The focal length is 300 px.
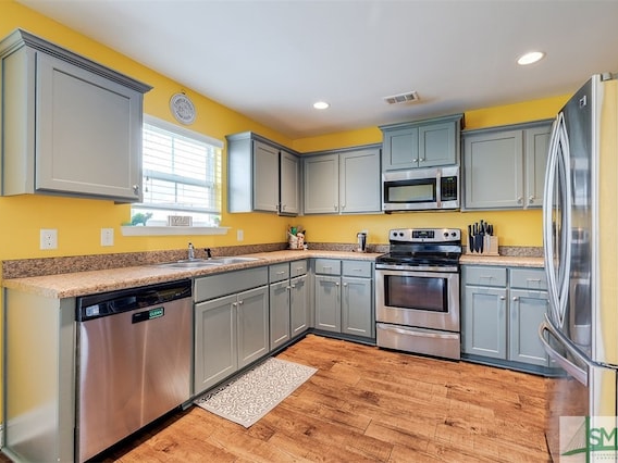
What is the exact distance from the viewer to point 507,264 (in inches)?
102

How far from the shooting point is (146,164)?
2543mm

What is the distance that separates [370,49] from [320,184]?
188 centimetres

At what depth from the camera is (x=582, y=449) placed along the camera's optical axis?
1.16m

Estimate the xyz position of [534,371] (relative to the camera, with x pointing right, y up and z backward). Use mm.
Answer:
(1945, -1200, -2510)

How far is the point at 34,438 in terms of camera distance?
5.27ft

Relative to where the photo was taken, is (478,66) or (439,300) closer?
(478,66)

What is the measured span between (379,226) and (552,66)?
2.19 meters

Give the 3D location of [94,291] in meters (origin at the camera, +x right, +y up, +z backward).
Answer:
(-1.06, -0.30, -1.56)

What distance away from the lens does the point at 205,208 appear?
3.03m

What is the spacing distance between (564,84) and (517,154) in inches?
27.1

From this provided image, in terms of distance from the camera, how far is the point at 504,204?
114 inches

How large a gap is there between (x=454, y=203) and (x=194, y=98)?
2.74 m

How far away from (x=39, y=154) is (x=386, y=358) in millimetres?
2974

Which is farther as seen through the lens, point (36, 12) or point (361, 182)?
point (361, 182)

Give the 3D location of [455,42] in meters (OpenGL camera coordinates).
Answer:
(1.04, 1.33, -2.09)

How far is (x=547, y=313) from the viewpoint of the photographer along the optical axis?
63.4 inches

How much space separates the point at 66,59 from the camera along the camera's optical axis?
1753 mm

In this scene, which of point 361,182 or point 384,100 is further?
point 361,182

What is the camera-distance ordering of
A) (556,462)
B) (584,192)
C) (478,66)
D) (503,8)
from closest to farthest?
(584,192) → (556,462) → (503,8) → (478,66)

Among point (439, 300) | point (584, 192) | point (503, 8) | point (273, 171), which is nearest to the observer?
point (584, 192)

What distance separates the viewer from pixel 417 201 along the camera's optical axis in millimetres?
3230

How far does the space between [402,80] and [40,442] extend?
11.1 feet
